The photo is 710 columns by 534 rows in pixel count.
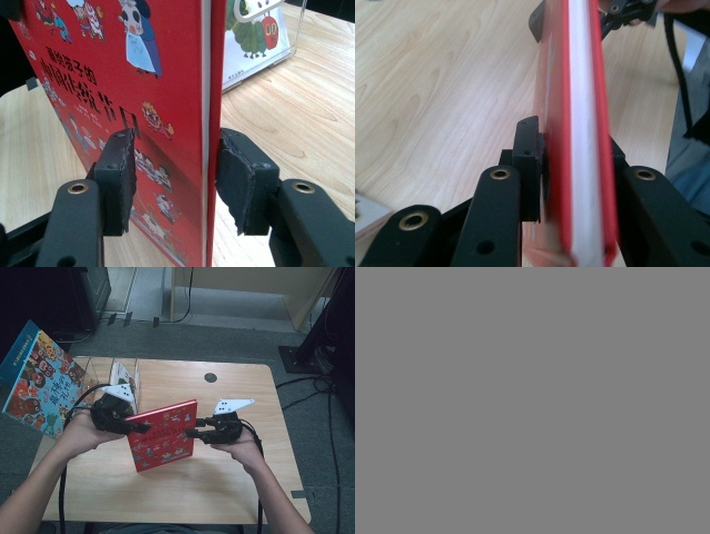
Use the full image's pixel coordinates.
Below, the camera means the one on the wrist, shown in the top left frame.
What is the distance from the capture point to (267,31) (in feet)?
1.122

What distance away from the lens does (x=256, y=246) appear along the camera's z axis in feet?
0.697

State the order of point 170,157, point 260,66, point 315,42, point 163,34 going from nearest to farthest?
point 163,34, point 170,157, point 260,66, point 315,42

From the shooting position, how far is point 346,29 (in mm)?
404

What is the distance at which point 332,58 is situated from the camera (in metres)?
0.363

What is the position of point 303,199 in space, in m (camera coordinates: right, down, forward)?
(0.032, 0.017, 0.065)

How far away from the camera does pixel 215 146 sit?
8.3 cm

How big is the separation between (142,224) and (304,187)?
171 mm

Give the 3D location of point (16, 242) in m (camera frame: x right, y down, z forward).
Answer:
(-0.041, 0.027, 0.057)

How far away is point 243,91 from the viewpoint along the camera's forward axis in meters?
0.346

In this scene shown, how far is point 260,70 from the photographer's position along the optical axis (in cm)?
36.9

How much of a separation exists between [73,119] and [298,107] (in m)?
0.263

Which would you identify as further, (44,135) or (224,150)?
(44,135)

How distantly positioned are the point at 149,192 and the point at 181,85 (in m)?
0.104

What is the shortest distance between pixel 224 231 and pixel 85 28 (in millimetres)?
202

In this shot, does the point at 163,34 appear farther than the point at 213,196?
No

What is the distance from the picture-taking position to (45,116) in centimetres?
39.0
